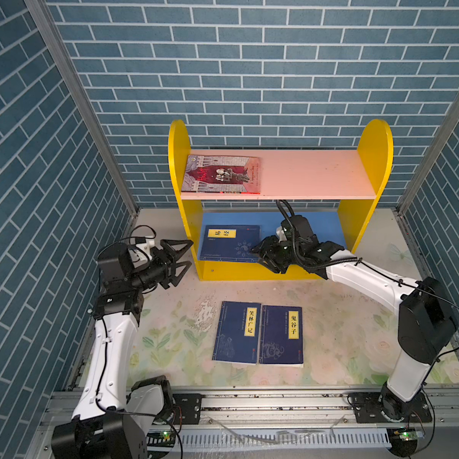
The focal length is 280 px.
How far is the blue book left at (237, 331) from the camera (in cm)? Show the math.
True size ≈ 14.3 cm
Edge pixels: (214, 329), (260, 333)
Apparent size = √((260 − 214)² + (333 − 329)²) = 46 px
Distance = focal length × true size / apparent size = 280 × 14.3 / 46 = 87.0 cm
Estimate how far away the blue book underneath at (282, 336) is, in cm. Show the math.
True size ≈ 13.4 cm
Edge pixels: (260, 336), (304, 336)
Apparent size = 304 − 260 = 44 px
Distance = focal length × true size / apparent size = 280 × 13.4 / 44 = 85.3 cm
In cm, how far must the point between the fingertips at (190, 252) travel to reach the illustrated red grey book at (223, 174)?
22.5
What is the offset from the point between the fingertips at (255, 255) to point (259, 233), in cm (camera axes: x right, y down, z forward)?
1.2, -6.7, 8.1
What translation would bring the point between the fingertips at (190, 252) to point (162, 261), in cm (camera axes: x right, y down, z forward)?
-4.0, 1.5, -10.4
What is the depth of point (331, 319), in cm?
92.2
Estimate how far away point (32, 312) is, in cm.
70.8
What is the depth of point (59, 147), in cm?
82.1
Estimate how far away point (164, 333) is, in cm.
89.4
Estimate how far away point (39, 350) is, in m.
0.734
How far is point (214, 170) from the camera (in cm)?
74.9
